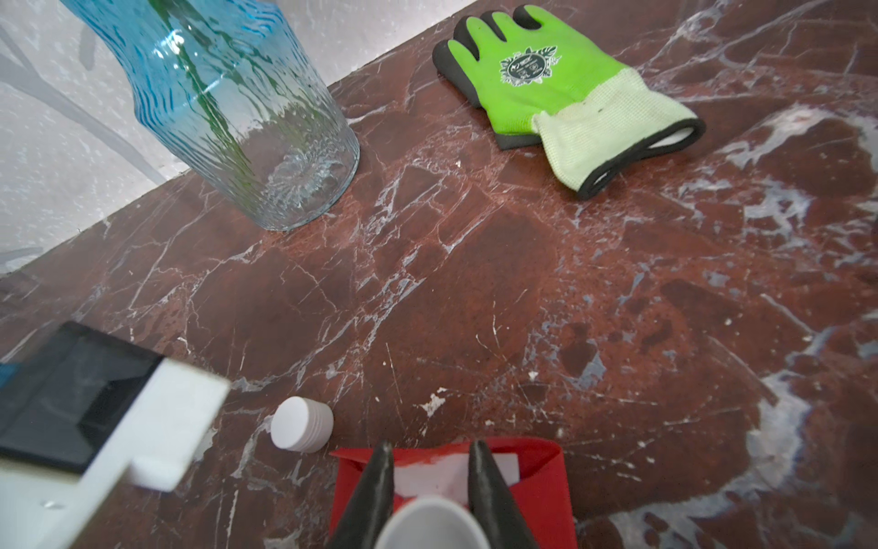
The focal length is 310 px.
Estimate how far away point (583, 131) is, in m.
0.199
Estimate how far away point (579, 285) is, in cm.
16.3
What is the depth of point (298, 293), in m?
0.235
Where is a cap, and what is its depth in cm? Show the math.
Pixel: (302, 424)
Endpoints: (272, 418), (331, 433)
Apparent size = sqrt((331 - 272)**2 + (433 - 418)**2) = 61 px
Physical size ~ 3.2 cm
Depth = focal length * physical size / apparent size = 310 * 3.2 / 61 = 16.3 cm
